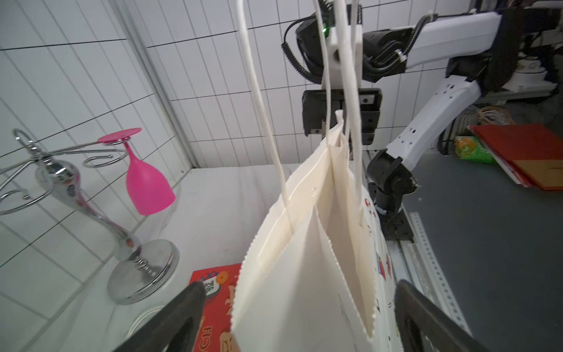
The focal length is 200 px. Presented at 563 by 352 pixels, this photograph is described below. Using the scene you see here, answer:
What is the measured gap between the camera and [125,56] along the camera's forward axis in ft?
1.985

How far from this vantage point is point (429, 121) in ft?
1.340

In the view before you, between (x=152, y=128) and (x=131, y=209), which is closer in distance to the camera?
(x=131, y=209)

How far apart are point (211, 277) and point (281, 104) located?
1.785ft

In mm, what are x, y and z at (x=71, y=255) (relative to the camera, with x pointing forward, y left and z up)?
(469, 523, -174)

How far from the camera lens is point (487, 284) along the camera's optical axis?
0.357 meters

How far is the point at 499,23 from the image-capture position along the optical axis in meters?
0.327

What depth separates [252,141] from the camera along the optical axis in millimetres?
804

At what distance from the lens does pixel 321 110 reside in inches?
10.37

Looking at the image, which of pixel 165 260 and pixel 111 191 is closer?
pixel 165 260

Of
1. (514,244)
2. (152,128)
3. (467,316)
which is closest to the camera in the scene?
(467,316)

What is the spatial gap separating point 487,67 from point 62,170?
754mm

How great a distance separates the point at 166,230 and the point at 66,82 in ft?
1.349

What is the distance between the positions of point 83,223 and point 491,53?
941 millimetres

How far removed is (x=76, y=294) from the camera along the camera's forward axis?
0.468 meters

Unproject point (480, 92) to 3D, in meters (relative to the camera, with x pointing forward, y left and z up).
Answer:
(0.385, -0.367, 0.154)

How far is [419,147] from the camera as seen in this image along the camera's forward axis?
0.416 m

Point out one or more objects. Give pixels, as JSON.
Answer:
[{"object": "bag", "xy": [304, 259]}]
